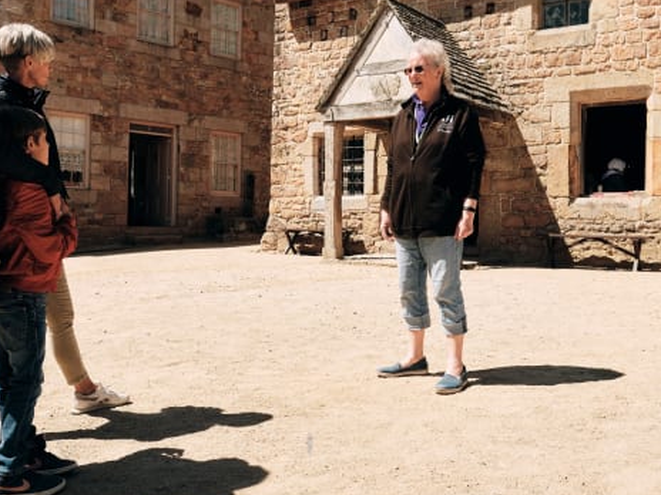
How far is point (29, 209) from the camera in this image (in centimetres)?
272

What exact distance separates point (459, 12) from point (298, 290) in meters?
6.51

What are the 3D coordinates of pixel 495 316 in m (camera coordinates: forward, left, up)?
(6.45, -1.46, -0.61)

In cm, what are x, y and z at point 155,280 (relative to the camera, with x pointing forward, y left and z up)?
(929, 222, -42)

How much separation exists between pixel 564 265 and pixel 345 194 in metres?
4.33

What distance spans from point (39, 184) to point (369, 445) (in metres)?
1.74

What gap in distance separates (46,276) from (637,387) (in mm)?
3098

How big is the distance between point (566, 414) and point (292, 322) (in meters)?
3.09

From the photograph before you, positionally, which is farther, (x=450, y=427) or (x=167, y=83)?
(x=167, y=83)

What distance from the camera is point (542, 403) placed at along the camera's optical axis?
3754mm

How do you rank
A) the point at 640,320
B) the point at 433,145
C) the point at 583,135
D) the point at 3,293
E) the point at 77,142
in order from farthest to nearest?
the point at 77,142 → the point at 583,135 → the point at 640,320 → the point at 433,145 → the point at 3,293

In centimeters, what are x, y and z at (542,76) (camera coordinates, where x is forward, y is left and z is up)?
(1128, -334, 271)

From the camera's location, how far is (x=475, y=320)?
6264mm

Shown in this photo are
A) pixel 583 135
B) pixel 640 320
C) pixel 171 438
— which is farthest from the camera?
pixel 583 135

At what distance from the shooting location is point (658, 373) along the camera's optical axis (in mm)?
4299

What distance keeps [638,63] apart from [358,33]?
16.4ft

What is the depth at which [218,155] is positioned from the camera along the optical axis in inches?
710

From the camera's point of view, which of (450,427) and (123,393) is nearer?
(450,427)

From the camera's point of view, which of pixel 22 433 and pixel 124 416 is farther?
pixel 124 416

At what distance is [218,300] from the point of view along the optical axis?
755cm

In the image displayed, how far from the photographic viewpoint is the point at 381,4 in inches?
424

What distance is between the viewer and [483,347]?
519 cm

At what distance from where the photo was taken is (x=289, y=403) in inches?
153
